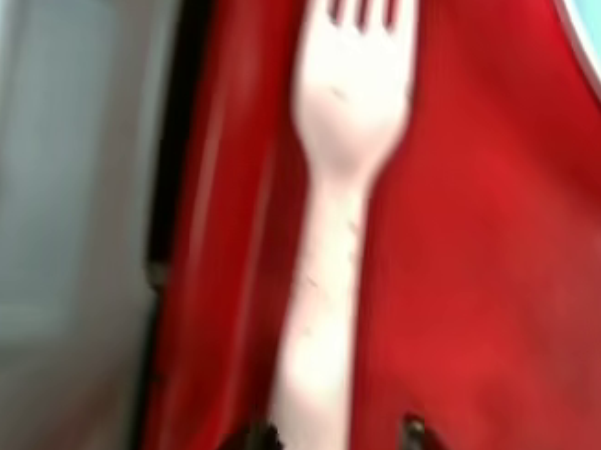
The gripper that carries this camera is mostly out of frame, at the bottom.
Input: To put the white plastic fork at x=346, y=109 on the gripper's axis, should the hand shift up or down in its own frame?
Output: Up
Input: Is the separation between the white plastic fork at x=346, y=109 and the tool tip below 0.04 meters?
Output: No
